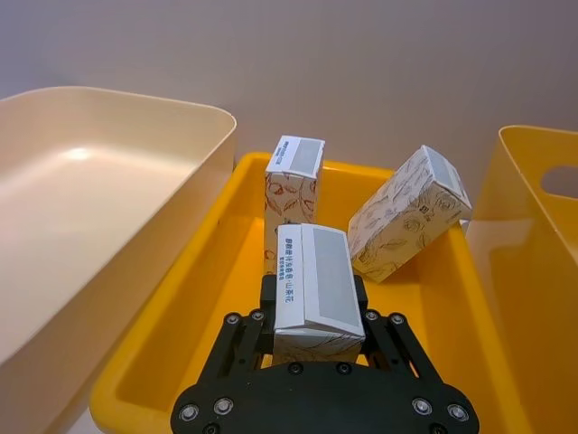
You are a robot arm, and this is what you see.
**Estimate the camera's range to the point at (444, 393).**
Looking through the camera, the point at (444, 393) is about 11.3 cm away.

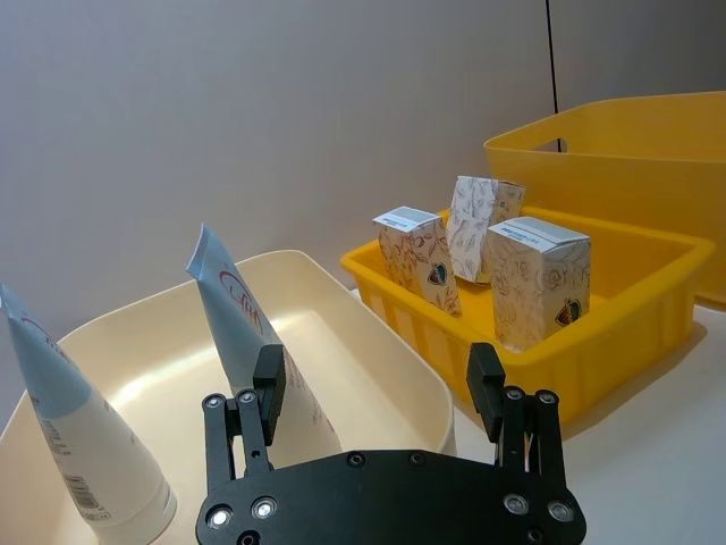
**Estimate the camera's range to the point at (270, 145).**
Looking through the camera, the point at (270, 145) is about 44.9 cm away.

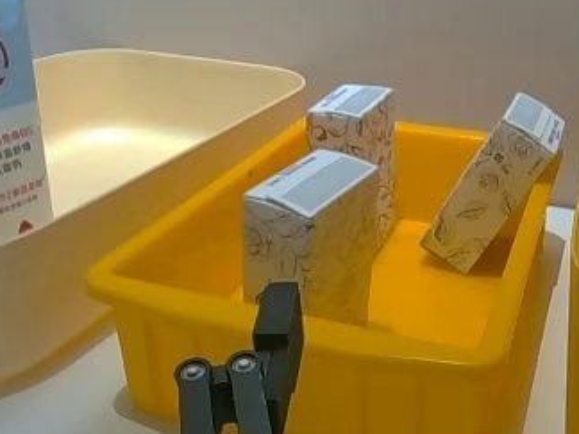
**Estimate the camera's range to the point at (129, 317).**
Looking through the camera, the point at (129, 317) is about 31.0 cm away.

